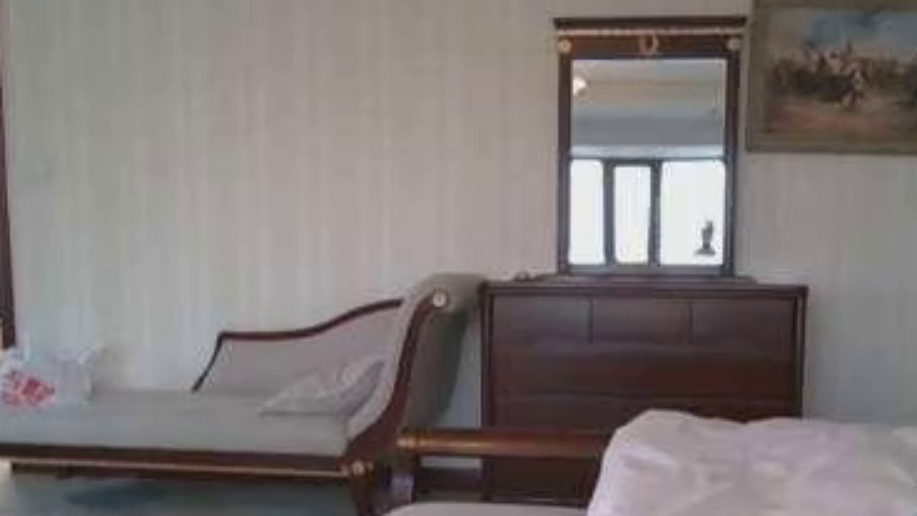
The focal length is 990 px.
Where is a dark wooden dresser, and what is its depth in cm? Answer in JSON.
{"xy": [586, 355], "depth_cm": 353.9}
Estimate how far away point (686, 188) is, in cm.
387.8
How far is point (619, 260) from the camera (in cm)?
392.9
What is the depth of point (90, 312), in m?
4.08
